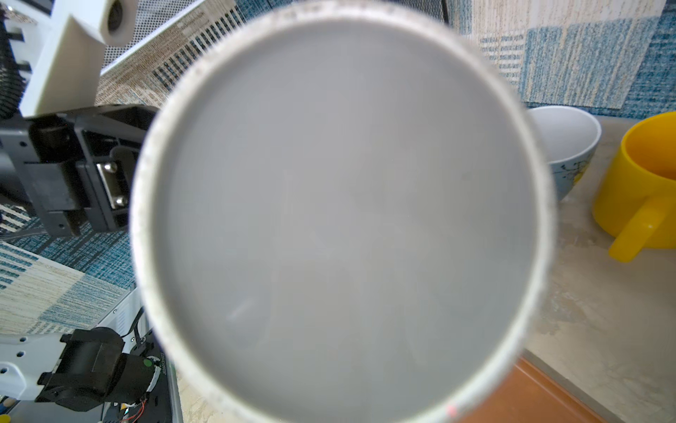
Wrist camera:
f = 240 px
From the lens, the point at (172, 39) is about 51.9 centimeters away.
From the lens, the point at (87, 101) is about 16.4 centimeters away.
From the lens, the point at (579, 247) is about 26.5 centimeters away.
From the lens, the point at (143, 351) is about 46.0 centimeters away.
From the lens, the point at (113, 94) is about 49.6 centimeters away.
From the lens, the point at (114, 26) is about 15.0 centimeters away.
